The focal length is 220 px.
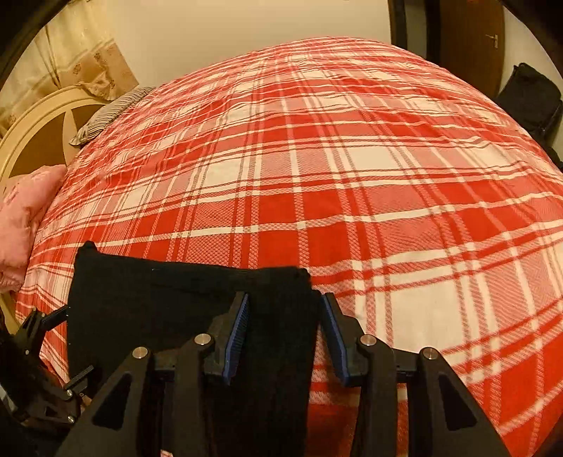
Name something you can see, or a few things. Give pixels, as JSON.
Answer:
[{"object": "striped pillow", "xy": [105, 116]}, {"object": "cream headboard", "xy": [31, 133]}, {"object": "pink cushion", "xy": [25, 218]}]

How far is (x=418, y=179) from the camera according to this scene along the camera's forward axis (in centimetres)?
16.3

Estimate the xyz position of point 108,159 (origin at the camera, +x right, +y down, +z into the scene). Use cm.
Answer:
(-47.5, -22.2, 41.2)

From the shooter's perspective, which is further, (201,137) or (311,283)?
(201,137)

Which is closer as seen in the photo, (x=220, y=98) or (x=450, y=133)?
(x=450, y=133)

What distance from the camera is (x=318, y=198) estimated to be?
0.177 meters

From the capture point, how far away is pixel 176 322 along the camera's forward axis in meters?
0.139

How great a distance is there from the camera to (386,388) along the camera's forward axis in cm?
5.2

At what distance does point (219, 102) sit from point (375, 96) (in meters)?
0.327

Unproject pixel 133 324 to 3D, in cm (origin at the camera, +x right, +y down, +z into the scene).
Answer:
(-12.9, 7.2, 14.2)

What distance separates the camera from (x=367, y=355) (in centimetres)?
6.9

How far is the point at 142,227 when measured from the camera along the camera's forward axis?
22.4cm

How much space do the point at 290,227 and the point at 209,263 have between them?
0.233ft

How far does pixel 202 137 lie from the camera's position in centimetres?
31.0

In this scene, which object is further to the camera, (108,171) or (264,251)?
(108,171)

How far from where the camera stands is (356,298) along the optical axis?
120 mm

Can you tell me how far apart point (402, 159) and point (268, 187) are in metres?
0.139

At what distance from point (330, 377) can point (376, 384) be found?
56 millimetres
